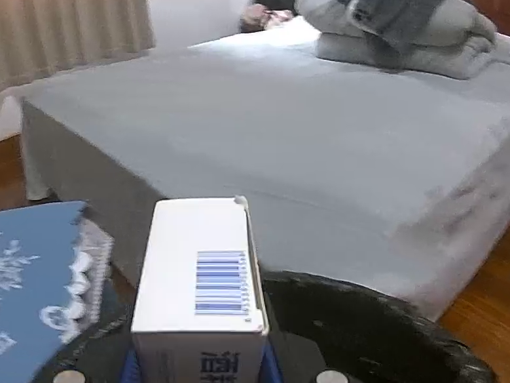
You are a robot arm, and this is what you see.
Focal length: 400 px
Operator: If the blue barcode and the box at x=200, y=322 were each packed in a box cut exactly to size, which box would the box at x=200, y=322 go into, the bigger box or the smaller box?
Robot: The bigger box.
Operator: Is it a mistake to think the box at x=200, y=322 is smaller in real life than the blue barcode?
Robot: Yes.
